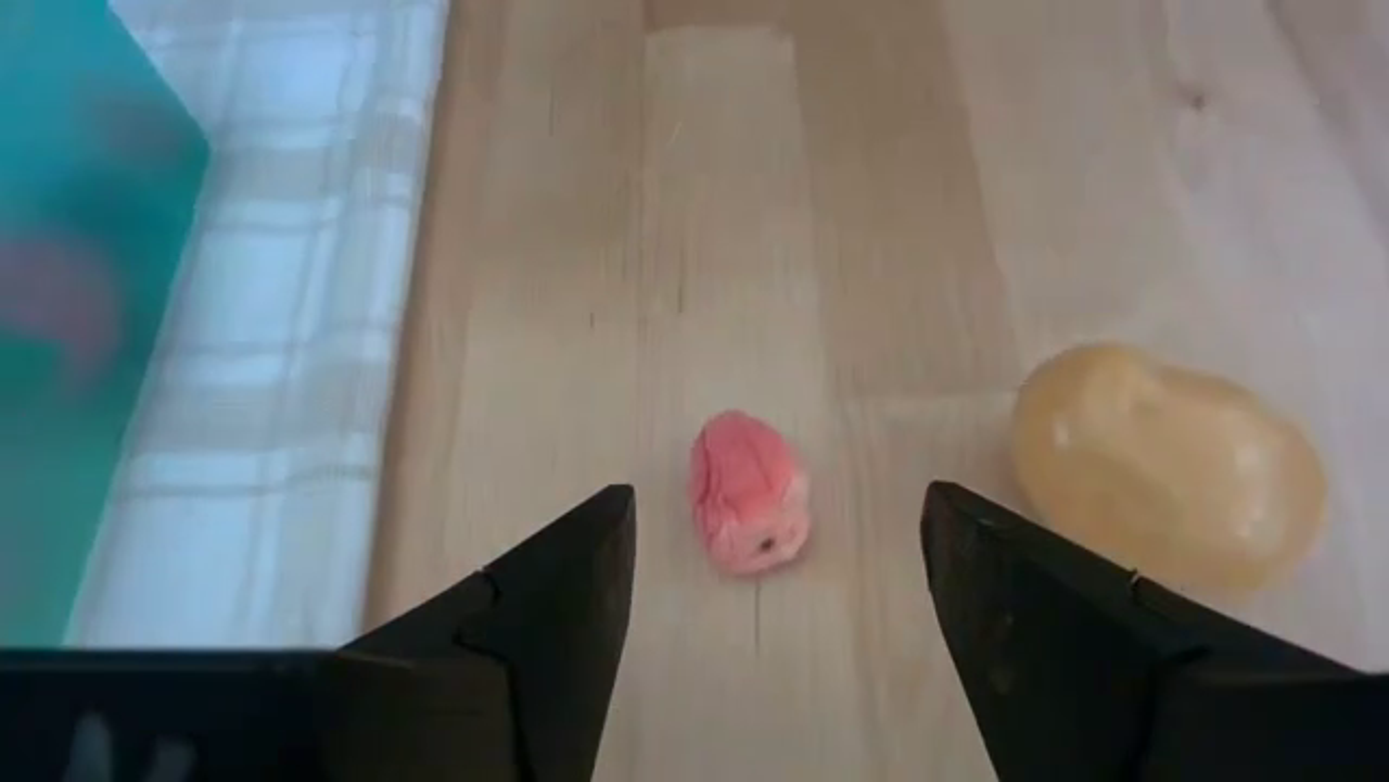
gripper aperture needed for the small red strawberry? A rough figure will do. Answer: ~1 inch
Tell me the distance from the camera to the tan potato. A rough figure will do. Answer: ~5 inches
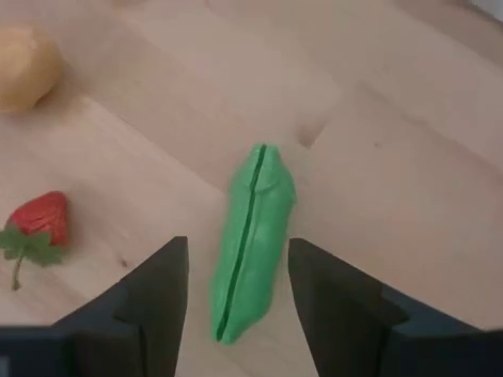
Tell me the distance from the camera to the green pea pod. A rough figure will do. Answer: ~7 inches
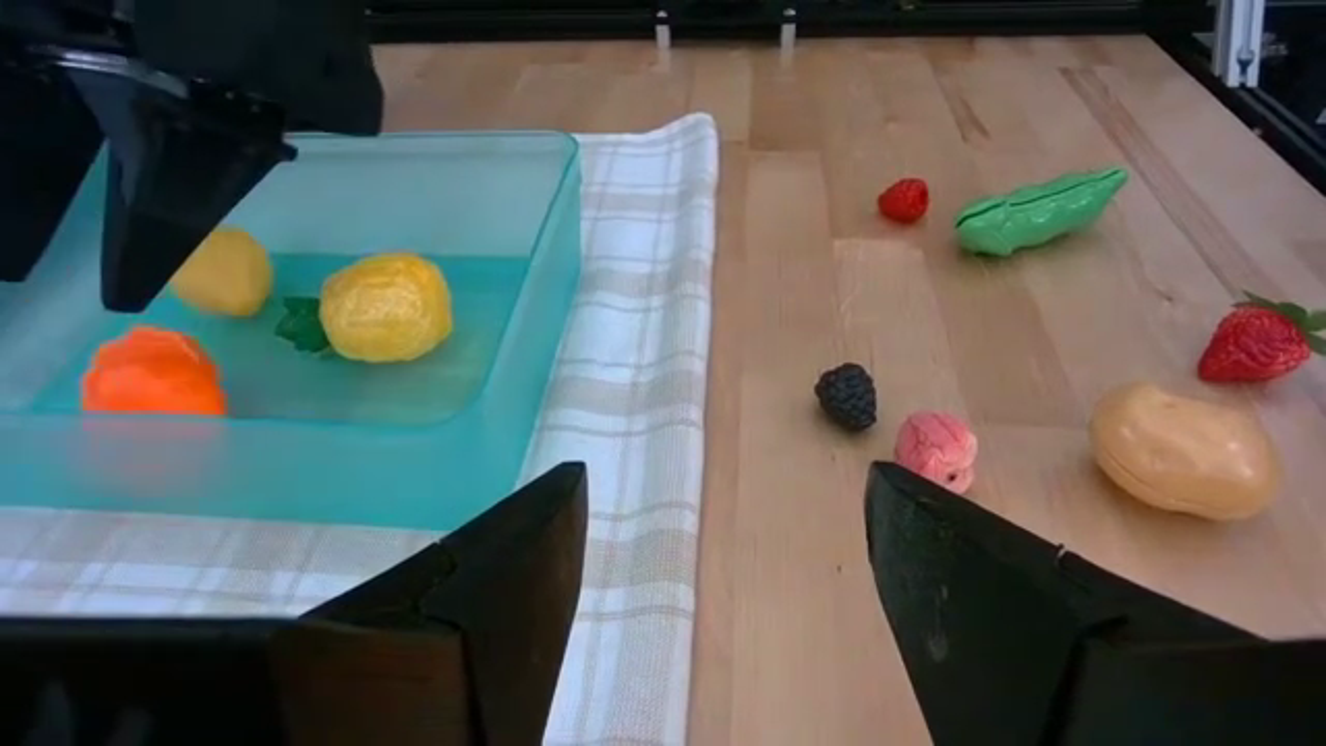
Tell me the distance from the camera to the blackberry. A rough figure will do. Answer: ~10 inches
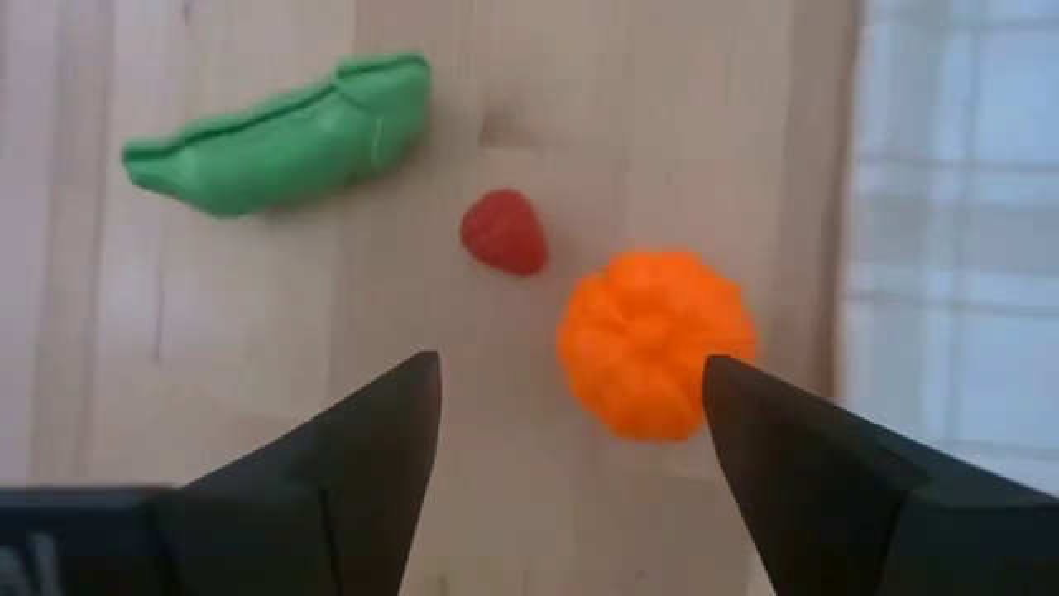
Tell me the distance from the camera to the green pod. A rough figure will do. Answer: ~6 inches
